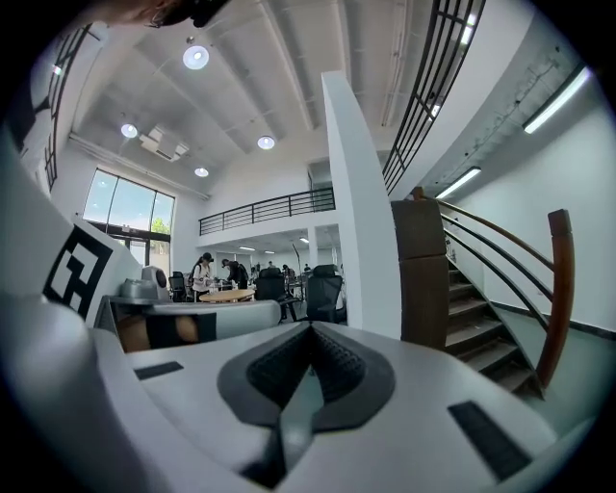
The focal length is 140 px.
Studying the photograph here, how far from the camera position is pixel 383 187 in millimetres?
343

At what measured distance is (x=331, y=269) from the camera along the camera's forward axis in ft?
6.397

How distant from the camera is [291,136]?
5.596m

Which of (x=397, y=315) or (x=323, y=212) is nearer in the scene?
(x=397, y=315)

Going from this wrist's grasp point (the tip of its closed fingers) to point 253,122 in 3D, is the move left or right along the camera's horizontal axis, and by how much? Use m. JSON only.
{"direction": "left", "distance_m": 2.201}

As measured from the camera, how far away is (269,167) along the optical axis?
230.46 inches

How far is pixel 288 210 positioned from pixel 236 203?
268.3 centimetres

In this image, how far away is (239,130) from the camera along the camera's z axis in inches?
181.27

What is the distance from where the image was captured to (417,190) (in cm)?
233.2

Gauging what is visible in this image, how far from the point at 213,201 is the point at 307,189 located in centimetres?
501.2

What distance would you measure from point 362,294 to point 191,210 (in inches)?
336.70

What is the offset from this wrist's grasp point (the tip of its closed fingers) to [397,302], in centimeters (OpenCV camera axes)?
(22.3, 8.6, 20.8)

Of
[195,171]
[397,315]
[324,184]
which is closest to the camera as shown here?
[397,315]

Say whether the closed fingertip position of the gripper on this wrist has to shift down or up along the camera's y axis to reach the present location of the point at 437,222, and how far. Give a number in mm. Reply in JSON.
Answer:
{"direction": "up", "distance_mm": 118}

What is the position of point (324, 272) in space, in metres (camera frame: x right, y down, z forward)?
(0.209, 0.367, 2.005)

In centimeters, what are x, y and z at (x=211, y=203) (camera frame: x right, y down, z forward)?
(-515.1, -226.1, 651.9)

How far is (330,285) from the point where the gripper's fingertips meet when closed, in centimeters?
185.9

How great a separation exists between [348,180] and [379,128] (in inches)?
282.39

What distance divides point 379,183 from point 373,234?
0.141m

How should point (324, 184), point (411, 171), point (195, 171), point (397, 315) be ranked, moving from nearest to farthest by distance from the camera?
point (397, 315) → point (411, 171) → point (195, 171) → point (324, 184)

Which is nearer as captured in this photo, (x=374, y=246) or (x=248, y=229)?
(x=374, y=246)

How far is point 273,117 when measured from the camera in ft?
14.734

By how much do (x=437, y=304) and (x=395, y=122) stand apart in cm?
771.8

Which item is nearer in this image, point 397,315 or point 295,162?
point 397,315

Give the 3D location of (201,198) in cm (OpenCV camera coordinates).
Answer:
(-593.4, -263.8, 661.5)

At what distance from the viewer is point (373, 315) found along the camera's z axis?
0.328 meters

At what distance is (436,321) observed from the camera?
0.953 feet
